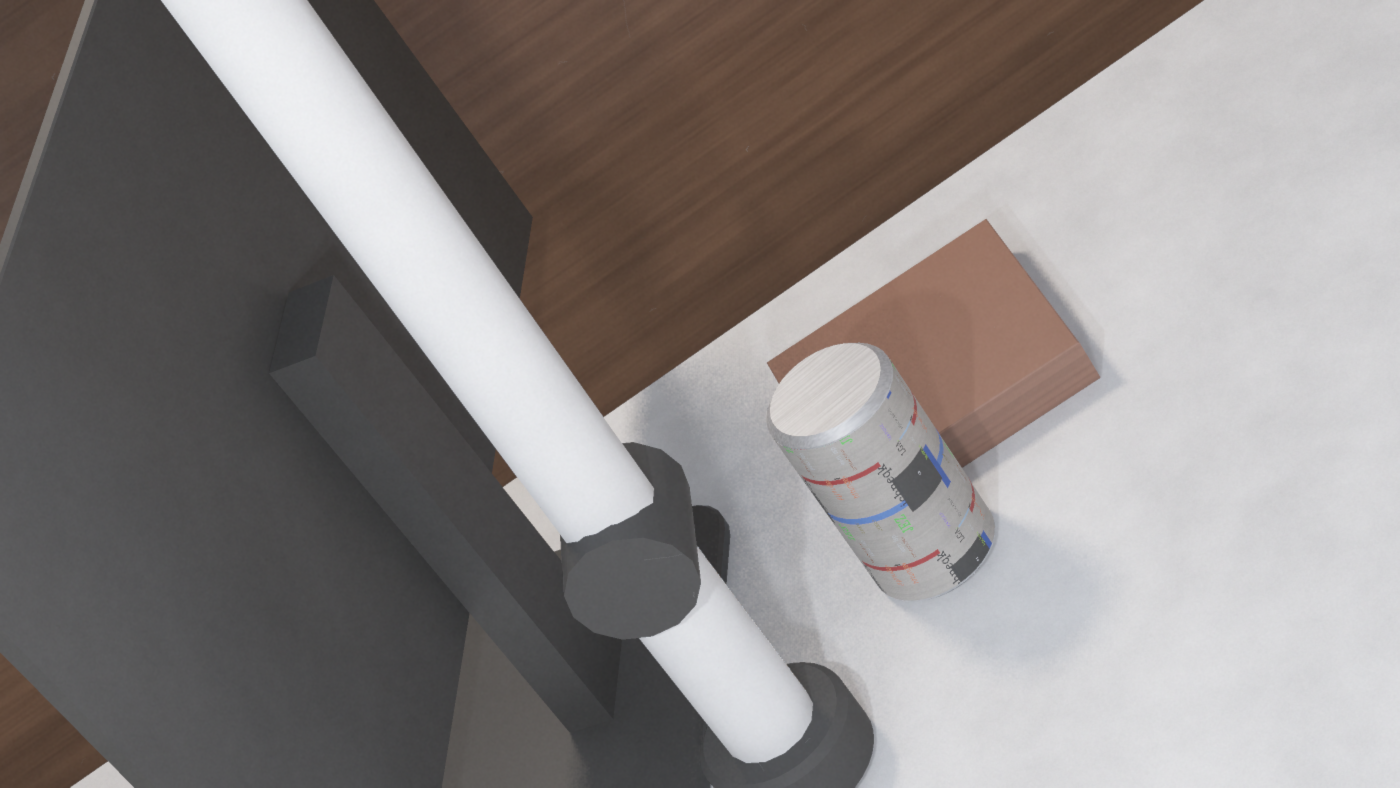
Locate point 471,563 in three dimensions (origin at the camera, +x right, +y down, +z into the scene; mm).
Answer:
(-108, 80, 1489)

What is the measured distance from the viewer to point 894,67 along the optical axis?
1940 mm

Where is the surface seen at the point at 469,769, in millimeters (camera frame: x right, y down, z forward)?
(-116, 190, 1587)

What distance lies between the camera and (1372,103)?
5.287 ft

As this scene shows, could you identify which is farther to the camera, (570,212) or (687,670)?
(570,212)

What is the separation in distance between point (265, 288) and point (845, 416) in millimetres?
272

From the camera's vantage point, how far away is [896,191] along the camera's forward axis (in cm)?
198.5

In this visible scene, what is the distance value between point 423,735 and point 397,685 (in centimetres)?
2.7

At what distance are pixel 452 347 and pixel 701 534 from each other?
0.368 metres

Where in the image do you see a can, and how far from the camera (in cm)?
(881, 471), 146.2 cm

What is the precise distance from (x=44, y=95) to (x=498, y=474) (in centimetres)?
39.6

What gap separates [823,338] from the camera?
1.658 m

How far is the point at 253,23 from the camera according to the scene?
46.46 inches

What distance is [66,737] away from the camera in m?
1.990

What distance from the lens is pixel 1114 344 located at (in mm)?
1582

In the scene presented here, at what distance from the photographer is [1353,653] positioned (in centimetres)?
136.4

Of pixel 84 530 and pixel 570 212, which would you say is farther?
pixel 570 212

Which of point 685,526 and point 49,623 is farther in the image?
point 685,526
